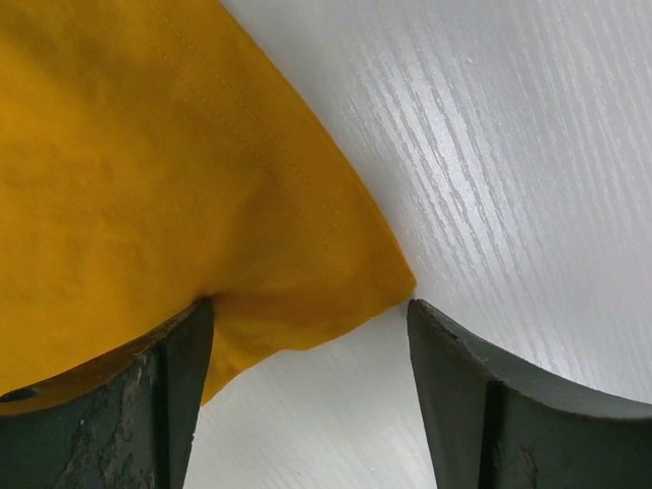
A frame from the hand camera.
I need to know: is pixel (x=256, y=121) over 6 centimetres from the camera? (Y/N)
Y
Any idea how far pixel (x=260, y=176) is from pixel (x=256, y=121) in cm? Tell me briefly.
Going straight from pixel (x=260, y=176) to pixel (x=256, y=121) covers 1.7 centimetres.
Pixel (x=640, y=95) — depth in cm? Tell me briefly.
The distance from the camera to pixel (x=640, y=95) is 13.2 centimetres.
